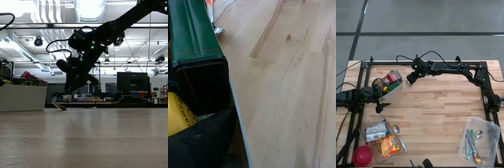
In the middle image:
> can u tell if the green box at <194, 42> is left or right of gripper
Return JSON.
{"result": "left"}
